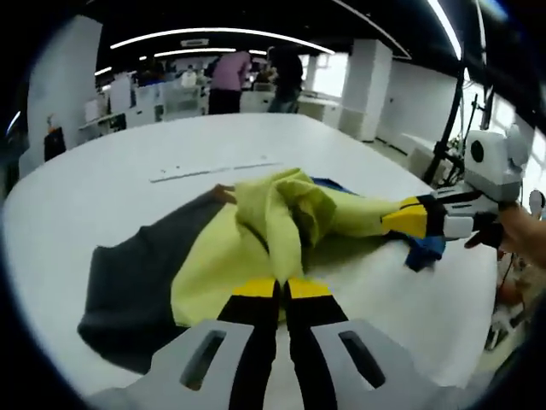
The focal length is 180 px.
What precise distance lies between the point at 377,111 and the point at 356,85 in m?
0.798

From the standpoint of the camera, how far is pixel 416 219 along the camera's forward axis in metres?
0.132

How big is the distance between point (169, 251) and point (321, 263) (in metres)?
0.181

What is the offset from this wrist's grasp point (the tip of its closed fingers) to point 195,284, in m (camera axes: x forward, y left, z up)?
(0.031, 0.083, -0.033)

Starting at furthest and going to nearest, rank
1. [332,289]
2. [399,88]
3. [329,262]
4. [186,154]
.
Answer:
[399,88] → [186,154] → [329,262] → [332,289]

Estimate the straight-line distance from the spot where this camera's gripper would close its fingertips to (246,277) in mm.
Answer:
64

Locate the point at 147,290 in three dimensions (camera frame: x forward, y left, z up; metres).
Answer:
(0.130, 0.136, -0.091)

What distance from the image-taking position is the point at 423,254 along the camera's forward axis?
0.208m

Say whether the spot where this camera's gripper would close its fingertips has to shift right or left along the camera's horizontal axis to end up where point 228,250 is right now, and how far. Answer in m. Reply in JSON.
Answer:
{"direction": "left", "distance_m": 0.057}

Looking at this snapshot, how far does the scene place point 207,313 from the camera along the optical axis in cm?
13.3

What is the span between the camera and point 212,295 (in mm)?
150

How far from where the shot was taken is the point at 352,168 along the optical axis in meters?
0.447

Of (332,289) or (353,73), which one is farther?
(353,73)

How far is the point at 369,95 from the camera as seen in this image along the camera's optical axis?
124.98 inches

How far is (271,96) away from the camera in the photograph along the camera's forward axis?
214.4 cm

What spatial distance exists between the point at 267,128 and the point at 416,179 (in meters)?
0.567

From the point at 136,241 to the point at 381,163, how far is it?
0.656m

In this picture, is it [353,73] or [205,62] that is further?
[205,62]

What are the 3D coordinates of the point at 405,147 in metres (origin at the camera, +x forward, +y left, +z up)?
(3.645, -3.164, 1.367)

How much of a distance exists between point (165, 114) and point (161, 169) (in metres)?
1.862

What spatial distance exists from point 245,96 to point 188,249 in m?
2.342

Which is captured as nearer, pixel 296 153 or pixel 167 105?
pixel 296 153

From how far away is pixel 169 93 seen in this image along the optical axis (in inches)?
57.81

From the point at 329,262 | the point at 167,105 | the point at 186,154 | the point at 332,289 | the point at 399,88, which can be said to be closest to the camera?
the point at 332,289

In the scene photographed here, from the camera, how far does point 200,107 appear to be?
1.740 metres

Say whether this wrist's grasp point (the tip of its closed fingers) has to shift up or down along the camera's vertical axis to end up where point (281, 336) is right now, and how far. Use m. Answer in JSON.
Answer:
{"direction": "down", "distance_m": 0.069}

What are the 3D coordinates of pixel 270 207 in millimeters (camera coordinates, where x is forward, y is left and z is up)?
(130, 8, -5)
